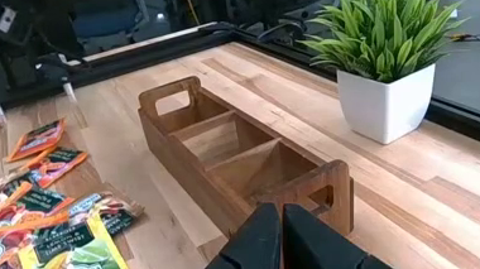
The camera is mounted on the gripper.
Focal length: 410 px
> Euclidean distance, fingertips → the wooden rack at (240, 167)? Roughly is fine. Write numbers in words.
Twenty-three centimetres
